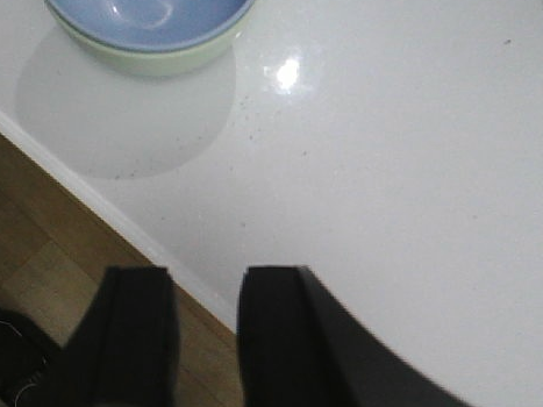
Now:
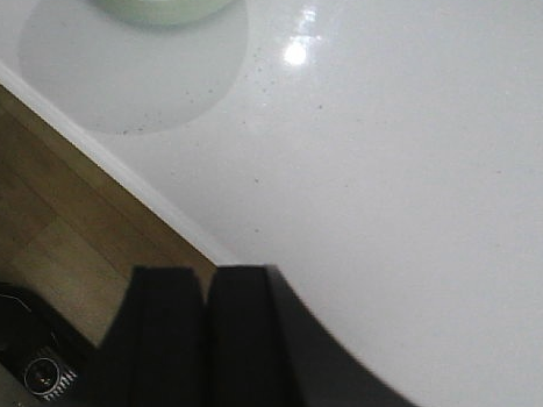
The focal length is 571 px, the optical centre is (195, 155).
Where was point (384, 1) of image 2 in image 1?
[364, 52]
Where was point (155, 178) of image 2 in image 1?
[146, 223]
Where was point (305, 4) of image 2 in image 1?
[290, 56]
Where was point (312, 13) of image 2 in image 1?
[296, 64]
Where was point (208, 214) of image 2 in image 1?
[197, 259]
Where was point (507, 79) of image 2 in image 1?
[481, 128]
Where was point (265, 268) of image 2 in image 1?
on the gripper
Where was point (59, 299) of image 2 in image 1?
[50, 323]
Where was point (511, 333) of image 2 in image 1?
[484, 375]
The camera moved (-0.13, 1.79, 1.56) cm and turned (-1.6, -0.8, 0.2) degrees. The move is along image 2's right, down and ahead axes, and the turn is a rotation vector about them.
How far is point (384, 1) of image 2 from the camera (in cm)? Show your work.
In image 1: (364, 52)
Lens distortion: small
Corrected for the turn = (364, 52) rotated by (1.6, 0.8, -0.2) degrees = (373, 34)
Disparity in y = 34 - 1 = 33 px
Pixels from centre = 34 - 155 = -121 px
Depth = (focal length * move down - pixels from centre * move ahead) / disparity = (571 * 1.79 - (-121) * 1.56) / 33 = (1022.09 - (-188.76)) / 33 = 1210.85 / 33 = 36.7 cm
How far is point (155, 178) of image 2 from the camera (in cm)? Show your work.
In image 1: (146, 223)
Lens distortion: small
Corrected for the turn = (146, 223) rotated by (1.6, 0.8, -0.2) degrees = (154, 207)
Disparity in y = 207 - 178 = 29 px
Pixels from centre = 207 - 155 = 52 px
Depth = (focal length * move down - pixels from centre * move ahead) / disparity = (571 * 1.79 - 52 * 1.56) / 29 = (1022.09 - 81.12) / 29 = 940.97 / 29 = 32.4 cm
